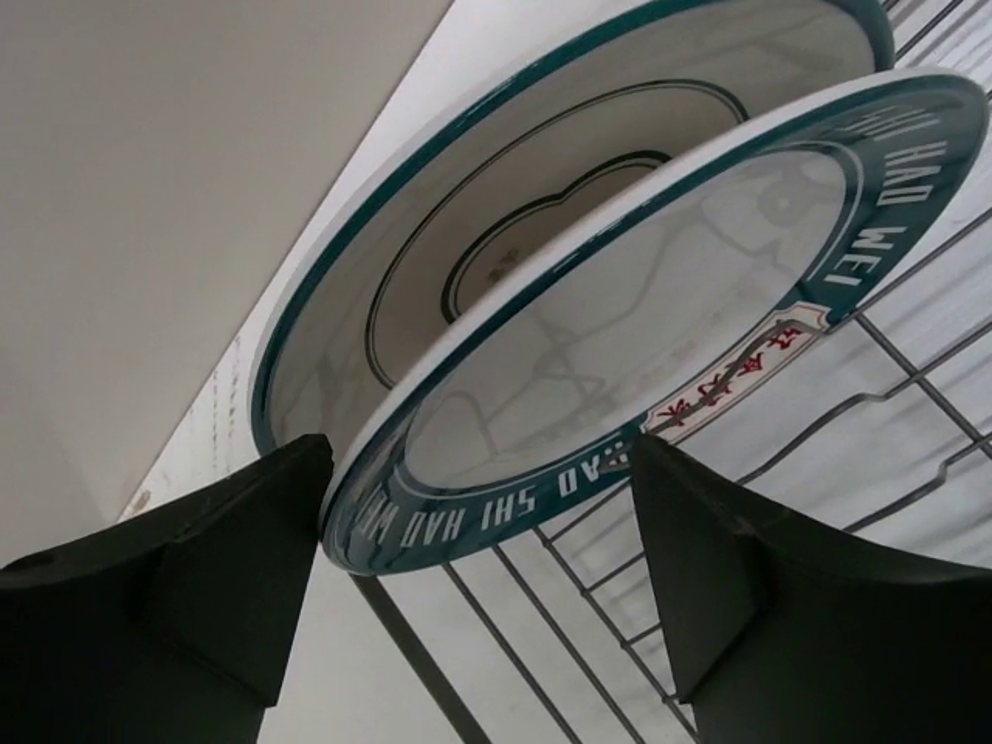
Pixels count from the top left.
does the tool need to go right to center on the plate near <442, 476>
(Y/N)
N

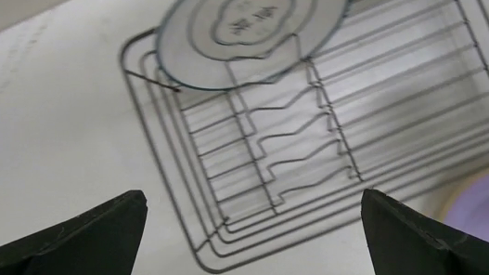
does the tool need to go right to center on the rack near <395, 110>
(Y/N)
Y

